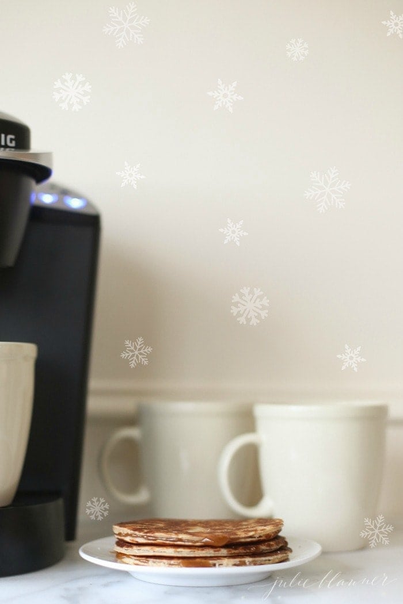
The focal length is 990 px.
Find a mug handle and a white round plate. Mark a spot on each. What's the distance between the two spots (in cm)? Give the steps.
Mug handle: at (224, 482), depth ≈ 82.1 cm
White round plate: at (198, 575), depth ≈ 66.6 cm
Difference across the image ≈ 4.0 cm
Depth difference = 82.1 − 66.6 = 15.5 cm
Distance = √(difference across the image² + depth difference²) = √(4.0² + 15.5²) = 16.0 cm
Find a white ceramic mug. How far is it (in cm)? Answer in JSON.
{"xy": [315, 469], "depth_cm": 78.6}
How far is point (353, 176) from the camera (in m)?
0.979
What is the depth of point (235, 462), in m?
0.840
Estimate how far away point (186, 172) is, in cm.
96.5
